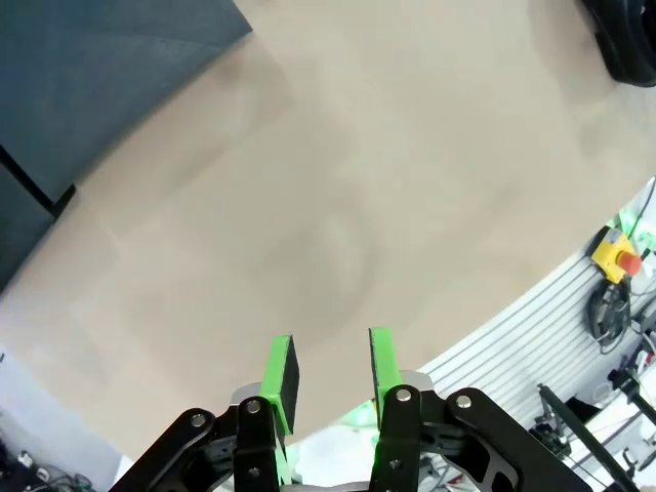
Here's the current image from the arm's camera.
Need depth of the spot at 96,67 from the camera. 8.2 inches or so.
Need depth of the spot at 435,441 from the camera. 3.8 inches or so.
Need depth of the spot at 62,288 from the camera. 13.2 inches or so.
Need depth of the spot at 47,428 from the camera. 58.8 inches or so.
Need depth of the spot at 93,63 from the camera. 8.1 inches or so.
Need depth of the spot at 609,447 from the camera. 27.7 inches or so.
